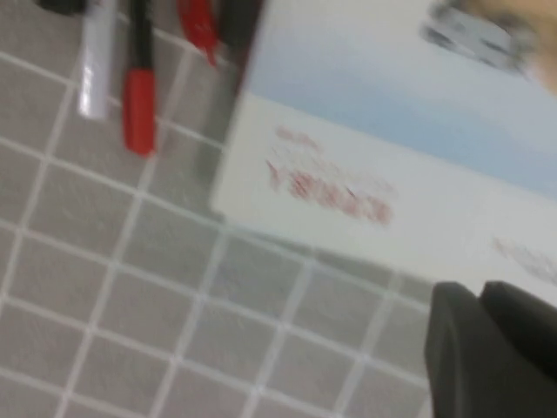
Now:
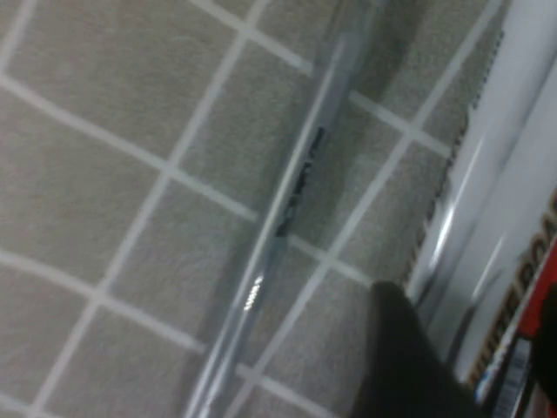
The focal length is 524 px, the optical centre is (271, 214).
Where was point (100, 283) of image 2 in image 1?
out of view
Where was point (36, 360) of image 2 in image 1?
out of view
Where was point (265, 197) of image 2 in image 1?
out of view
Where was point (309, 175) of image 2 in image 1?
out of view
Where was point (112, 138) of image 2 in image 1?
out of view
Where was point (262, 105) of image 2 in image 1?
out of view
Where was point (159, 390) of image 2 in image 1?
out of view
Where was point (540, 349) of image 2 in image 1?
on the gripper
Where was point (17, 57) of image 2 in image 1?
out of view
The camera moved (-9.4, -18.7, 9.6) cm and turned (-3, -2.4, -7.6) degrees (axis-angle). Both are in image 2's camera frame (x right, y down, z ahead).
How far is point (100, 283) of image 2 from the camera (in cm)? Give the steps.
In image 1: out of view, so can't triangulate
Depth by eye ≈ 14.9 cm
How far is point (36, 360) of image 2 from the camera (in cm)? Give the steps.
In image 1: out of view, so can't triangulate
Depth by eye ≈ 15.4 cm
